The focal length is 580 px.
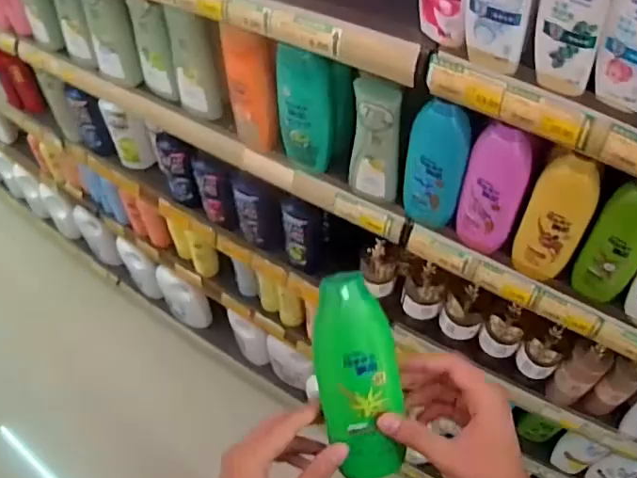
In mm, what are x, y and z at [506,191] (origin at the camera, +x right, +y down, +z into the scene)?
(213, -48, 628)

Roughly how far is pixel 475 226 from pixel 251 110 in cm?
33.7

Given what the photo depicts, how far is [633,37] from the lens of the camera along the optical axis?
0.422 meters

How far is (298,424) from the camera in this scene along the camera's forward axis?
42.2 centimetres

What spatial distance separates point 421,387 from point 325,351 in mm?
96

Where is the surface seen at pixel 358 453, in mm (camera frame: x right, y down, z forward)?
(34, 164, 422)

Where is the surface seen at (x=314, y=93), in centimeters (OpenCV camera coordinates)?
(-0.4, -18.2, 71.5)

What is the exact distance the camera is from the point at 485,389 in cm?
41.1

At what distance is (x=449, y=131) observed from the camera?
62.8 centimetres

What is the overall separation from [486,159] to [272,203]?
0.440 meters

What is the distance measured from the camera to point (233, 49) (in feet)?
2.296

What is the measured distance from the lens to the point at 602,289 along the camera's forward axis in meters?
0.654

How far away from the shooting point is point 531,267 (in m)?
0.686

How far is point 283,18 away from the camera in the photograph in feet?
1.943

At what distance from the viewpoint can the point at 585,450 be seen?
107.3 centimetres
